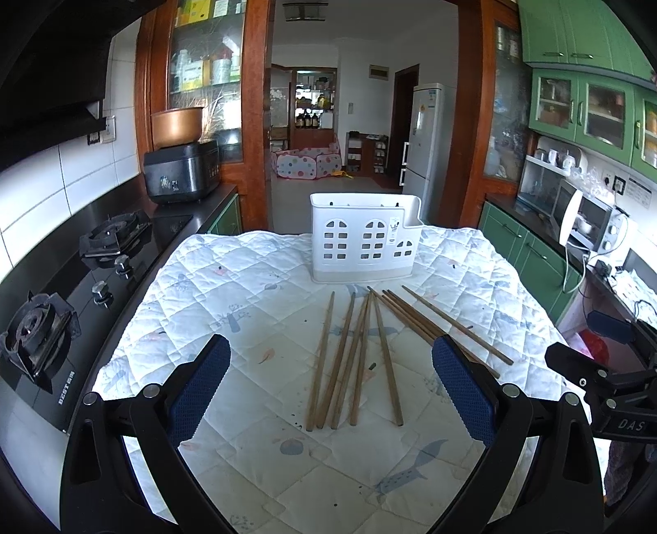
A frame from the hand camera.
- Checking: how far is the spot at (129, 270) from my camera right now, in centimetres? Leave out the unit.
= 47.5
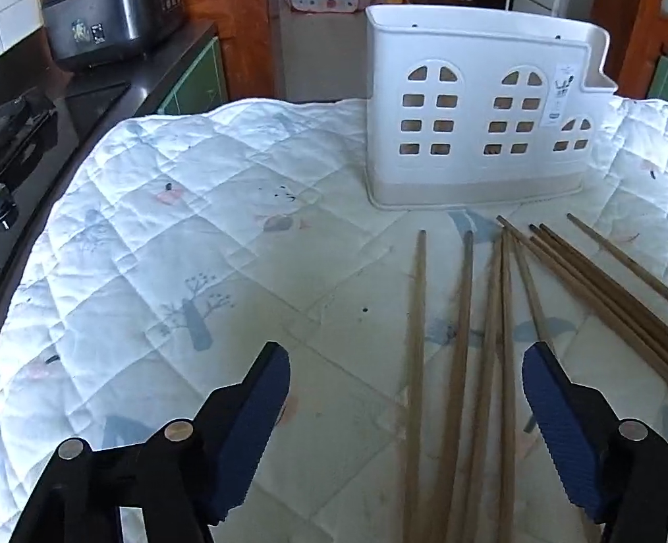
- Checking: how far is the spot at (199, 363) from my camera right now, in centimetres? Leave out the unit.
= 23.5
